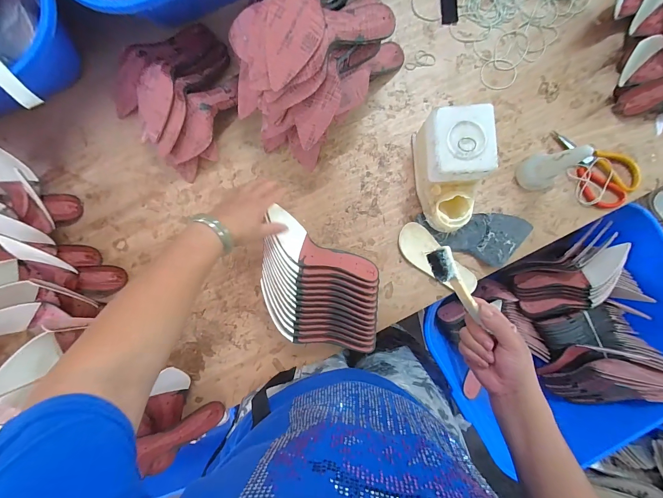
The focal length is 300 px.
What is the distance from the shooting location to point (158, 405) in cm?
57.5

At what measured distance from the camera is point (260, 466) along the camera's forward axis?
8.43 inches

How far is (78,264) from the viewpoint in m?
0.608

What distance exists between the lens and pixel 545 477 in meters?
0.336

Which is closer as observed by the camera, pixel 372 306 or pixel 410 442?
pixel 410 442

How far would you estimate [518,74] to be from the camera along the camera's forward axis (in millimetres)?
621

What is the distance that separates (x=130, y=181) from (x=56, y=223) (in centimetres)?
16.9

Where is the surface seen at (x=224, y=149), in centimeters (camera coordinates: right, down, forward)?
(-22.3, -20.9, 63.8)

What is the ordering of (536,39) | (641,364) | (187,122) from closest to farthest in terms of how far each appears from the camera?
(187,122), (536,39), (641,364)

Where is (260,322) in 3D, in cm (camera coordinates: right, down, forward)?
(-14.5, 15.1, 62.3)

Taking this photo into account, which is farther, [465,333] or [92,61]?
[92,61]

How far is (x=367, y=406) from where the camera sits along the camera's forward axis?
323mm

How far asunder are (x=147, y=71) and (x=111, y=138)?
0.584 ft

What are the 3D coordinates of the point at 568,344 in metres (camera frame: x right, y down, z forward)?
(0.607, 0.244, 0.781)

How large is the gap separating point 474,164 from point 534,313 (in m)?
0.496

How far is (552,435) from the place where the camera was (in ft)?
1.155

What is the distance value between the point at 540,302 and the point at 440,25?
0.688 m

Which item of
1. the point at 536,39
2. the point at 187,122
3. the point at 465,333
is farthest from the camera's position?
the point at 536,39

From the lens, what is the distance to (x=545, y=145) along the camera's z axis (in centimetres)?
61.6

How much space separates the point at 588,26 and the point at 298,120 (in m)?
0.637

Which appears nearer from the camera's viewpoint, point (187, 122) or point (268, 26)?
point (268, 26)

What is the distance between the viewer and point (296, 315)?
55.8 centimetres

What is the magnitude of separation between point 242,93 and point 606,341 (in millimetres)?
1035
